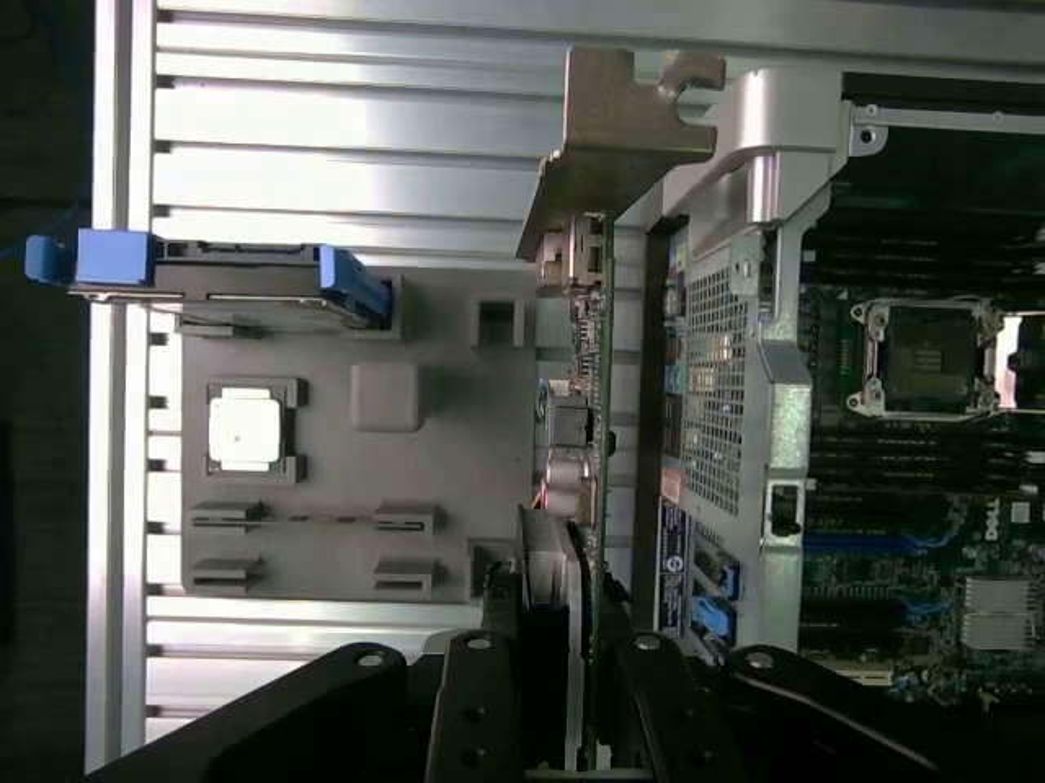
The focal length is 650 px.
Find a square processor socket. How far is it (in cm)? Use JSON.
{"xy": [923, 346], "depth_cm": 39.7}
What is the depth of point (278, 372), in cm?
39.8
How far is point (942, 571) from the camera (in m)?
0.405
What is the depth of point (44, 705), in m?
1.300
